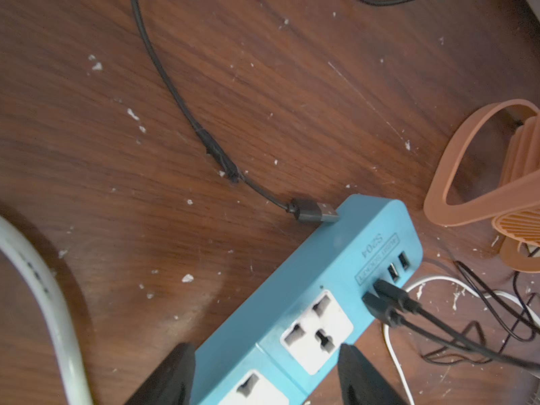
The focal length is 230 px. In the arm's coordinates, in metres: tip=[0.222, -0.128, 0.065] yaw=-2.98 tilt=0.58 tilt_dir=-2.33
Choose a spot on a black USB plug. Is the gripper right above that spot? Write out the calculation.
Black USB plug: pixel (310, 211)
Where the gripper would land: (230, 295)
Offset right in the picture: about 0.042 m
Offset up in the picture: about 0.045 m
Picture right, in the arm's axes = (cos(yaw), sin(yaw)) = (cos(-2.98), sin(-2.98)) = (-0.987, -0.161)
Picture up, in the arm's axes = (-sin(yaw), cos(yaw)) = (0.161, -0.987)
Move = offset right * picture right + offset up * picture up = 0.042 * (-0.987, -0.161) + 0.045 * (0.161, -0.987) = (-0.034, -0.051) m
Goal = tip + move = (0.222, -0.128) + (-0.034, -0.051) = (0.188, -0.179) m
Distance to move = sqrt((-0.034)^2 + (-0.051)^2) = 0.061 m
Lined up (within 0.02 m)? 0.061 >= 0.02, so no
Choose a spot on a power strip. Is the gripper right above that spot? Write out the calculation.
Power strip: pixel (267, 357)
Where the gripper would land: (230, 295)
Offset right in the picture: about 0.006 m
Offset up in the picture: about -0.016 m
Picture right, in the arm's axes = (cos(yaw), sin(yaw)) = (cos(-2.98), sin(-2.98)) = (-0.987, -0.161)
Picture up, in the arm's axes = (-sin(yaw), cos(yaw)) = (0.161, -0.987)
Move = offset right * picture right + offset up * picture up = 0.006 * (-0.987, -0.161) + (-0.016) * (0.161, -0.987) = (-0.008, 0.015) m
Goal = tip + move = (0.222, -0.128) + (-0.008, 0.015) = (0.214, -0.113) m
Distance to move = sqrt((-0.008)^2 + 0.015^2) = 0.017 m
Lined up (within 0.02 m)? 0.017 < 0.02, so yes
